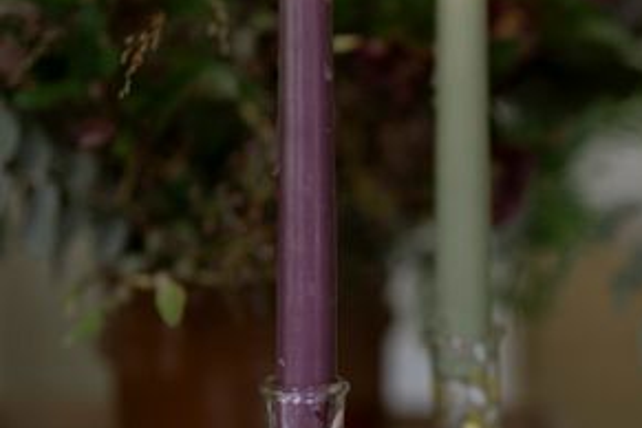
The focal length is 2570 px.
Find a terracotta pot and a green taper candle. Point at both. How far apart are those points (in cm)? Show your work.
Terracotta pot: pixel (226, 409), depth ≈ 128.6 cm
Green taper candle: pixel (459, 122), depth ≈ 111.7 cm
Offset across the image ≈ 17.6 cm
Depth offset = 128.6 - 111.7 = 16.9 cm
Distance = √(offset across the image² + depth offset²) = √(17.6² + 16.9²) = 24.4 cm
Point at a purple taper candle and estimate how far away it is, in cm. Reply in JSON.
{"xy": [303, 151], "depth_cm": 96.3}
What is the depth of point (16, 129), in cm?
114.0
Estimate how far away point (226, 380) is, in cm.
128.1
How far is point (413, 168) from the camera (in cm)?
129.3
